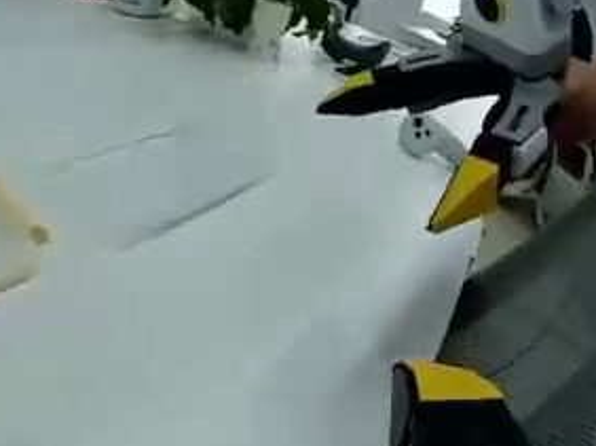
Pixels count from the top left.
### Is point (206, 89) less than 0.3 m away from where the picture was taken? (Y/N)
N

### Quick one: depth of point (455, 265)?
around 0.424 m

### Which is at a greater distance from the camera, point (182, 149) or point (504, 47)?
point (182, 149)

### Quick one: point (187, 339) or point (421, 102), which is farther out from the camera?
point (421, 102)

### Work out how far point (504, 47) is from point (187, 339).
around 0.272 m

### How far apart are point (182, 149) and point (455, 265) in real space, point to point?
around 0.293 m

